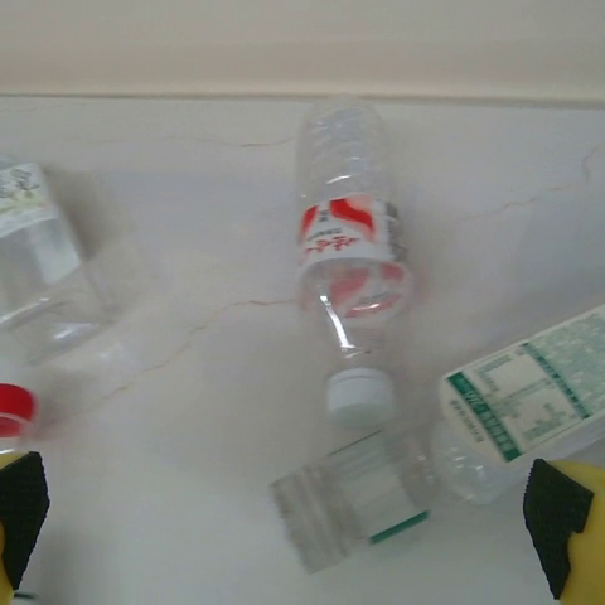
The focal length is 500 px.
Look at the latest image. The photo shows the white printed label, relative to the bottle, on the right.
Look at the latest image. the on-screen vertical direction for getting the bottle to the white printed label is down
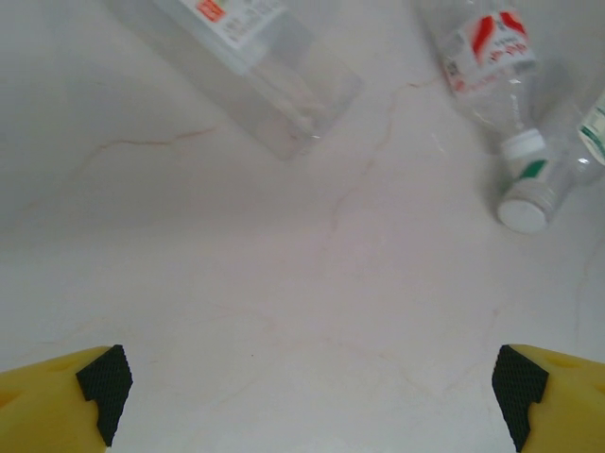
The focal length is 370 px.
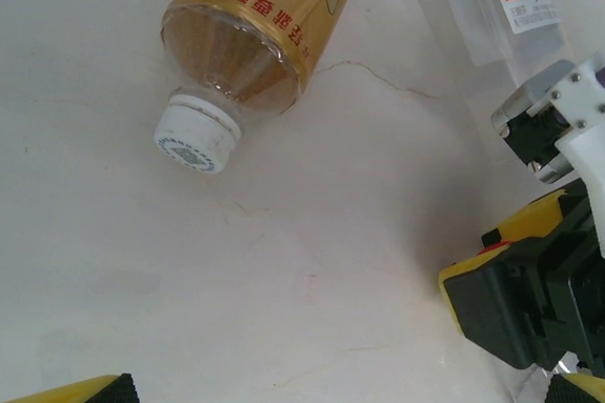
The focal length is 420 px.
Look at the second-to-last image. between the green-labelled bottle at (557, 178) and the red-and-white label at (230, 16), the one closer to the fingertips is the red-and-white label.
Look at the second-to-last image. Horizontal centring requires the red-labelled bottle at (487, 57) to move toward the left.
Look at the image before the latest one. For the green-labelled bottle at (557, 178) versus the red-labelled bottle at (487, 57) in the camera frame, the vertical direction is down.
